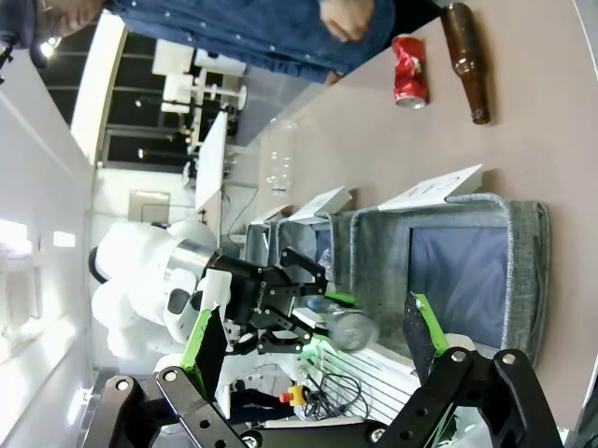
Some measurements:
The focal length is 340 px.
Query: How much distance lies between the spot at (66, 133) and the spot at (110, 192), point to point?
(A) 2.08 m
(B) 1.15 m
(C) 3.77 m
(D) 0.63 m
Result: (A)
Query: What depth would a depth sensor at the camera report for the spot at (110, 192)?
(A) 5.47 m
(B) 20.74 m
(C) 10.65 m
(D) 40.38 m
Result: (A)
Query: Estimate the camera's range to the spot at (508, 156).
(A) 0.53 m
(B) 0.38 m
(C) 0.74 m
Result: (B)
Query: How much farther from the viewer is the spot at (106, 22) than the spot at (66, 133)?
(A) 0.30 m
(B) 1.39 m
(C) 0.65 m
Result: (B)
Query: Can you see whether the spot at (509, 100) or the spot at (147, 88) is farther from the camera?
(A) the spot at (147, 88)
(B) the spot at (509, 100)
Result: (A)
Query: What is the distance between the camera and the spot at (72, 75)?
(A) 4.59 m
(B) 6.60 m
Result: (A)
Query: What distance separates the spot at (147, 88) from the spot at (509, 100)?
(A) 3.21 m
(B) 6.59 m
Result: (B)
